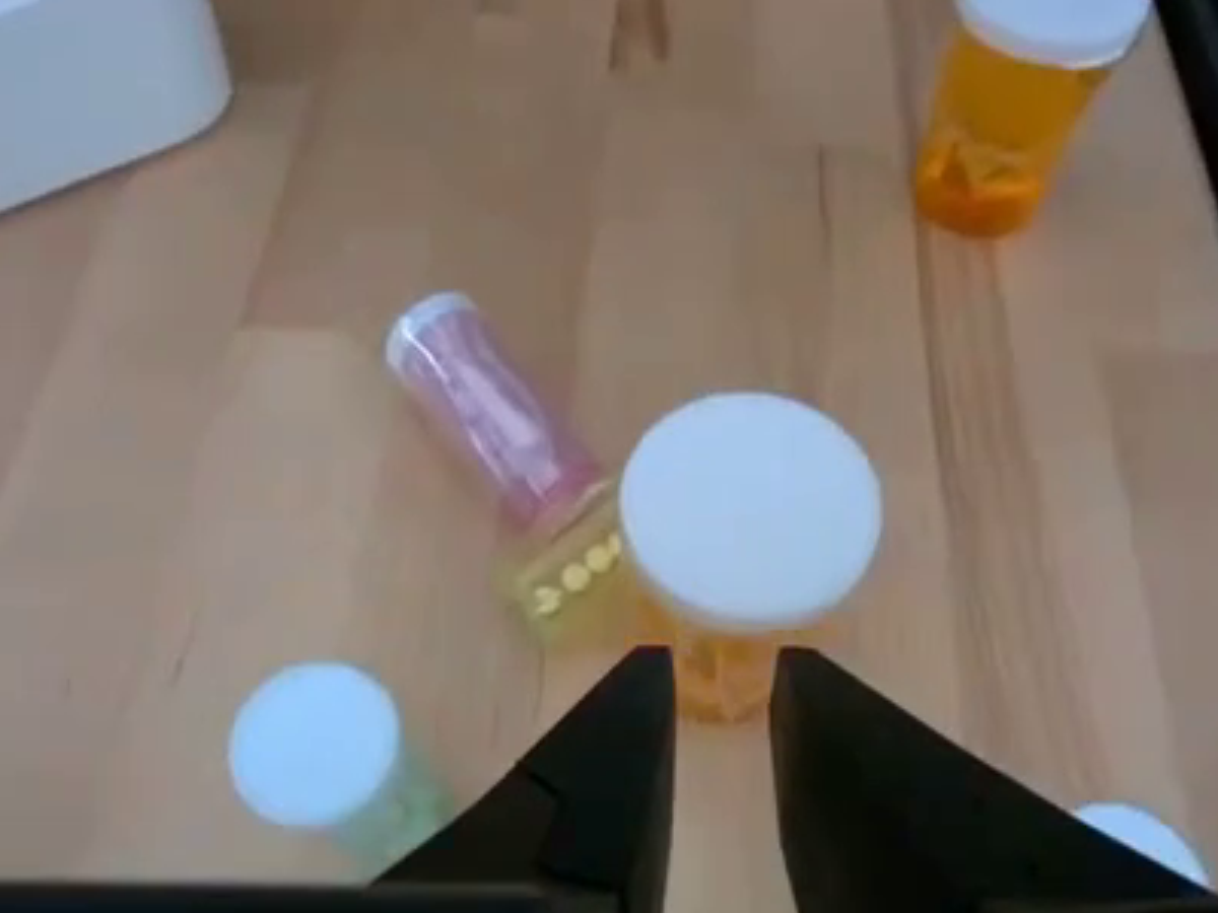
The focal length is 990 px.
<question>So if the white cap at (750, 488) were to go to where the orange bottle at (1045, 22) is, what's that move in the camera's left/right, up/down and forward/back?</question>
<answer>3.1 inches right / 4.5 inches up / 2.5 inches forward</answer>
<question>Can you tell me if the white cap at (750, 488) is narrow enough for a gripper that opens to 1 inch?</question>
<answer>No</answer>
